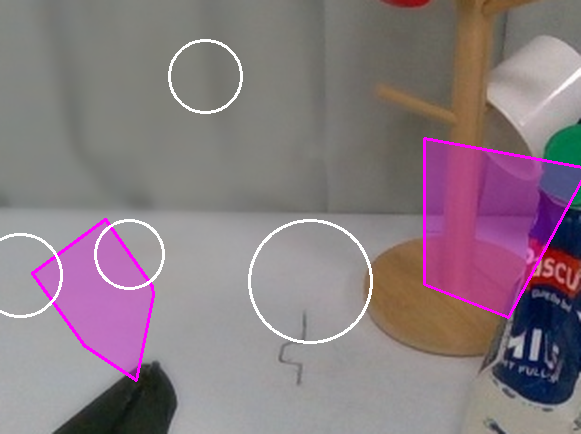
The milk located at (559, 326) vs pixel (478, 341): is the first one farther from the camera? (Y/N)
N.
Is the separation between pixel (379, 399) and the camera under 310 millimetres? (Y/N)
N.
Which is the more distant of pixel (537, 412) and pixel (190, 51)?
Pixel (190, 51).
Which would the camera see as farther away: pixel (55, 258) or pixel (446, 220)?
Pixel (55, 258).
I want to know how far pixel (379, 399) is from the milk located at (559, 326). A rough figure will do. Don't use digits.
One hundred eighty-one millimetres.
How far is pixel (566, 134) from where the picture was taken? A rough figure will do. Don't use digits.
Two hundred seventy-six millimetres.
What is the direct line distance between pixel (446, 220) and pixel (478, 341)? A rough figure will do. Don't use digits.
Eighty-one millimetres.
